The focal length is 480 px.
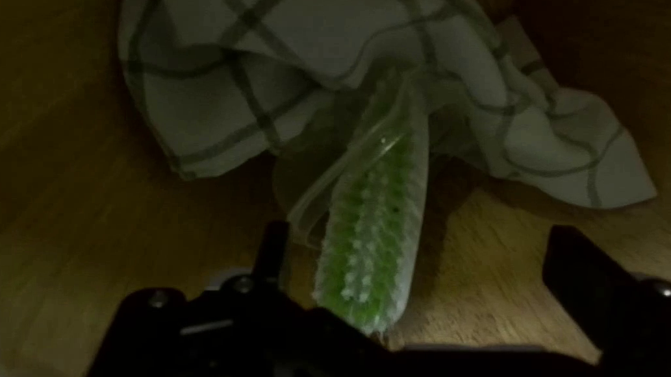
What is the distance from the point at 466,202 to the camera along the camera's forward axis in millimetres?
247

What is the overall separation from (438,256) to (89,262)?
15.6cm

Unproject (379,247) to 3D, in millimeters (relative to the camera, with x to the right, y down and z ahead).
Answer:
(16, 21, 170)

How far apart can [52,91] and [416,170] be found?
12.0cm

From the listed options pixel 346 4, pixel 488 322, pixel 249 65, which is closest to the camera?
pixel 346 4

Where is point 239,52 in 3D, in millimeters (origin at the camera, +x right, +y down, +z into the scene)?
(-33, -46, 162)

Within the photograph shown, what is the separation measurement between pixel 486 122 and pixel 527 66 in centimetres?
6.2

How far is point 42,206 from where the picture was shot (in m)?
0.141

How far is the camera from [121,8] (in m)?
0.161

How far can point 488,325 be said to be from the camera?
0.221 metres

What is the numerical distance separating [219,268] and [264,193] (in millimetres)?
41

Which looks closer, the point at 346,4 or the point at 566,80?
the point at 346,4

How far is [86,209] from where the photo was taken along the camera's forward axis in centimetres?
15.6

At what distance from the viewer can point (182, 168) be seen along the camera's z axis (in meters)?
0.173

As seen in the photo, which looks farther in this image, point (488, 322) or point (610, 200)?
point (488, 322)

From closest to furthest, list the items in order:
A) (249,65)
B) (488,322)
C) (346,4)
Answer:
1. (346,4)
2. (249,65)
3. (488,322)

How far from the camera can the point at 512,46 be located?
22.0 centimetres

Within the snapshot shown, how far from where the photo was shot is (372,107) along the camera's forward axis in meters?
0.165

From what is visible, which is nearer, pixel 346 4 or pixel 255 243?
pixel 346 4

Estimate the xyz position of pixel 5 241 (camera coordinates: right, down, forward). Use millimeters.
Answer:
(-91, 15, 130)

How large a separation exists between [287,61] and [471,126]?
0.075m

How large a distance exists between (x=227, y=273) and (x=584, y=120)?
156mm

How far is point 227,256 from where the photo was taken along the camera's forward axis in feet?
0.663
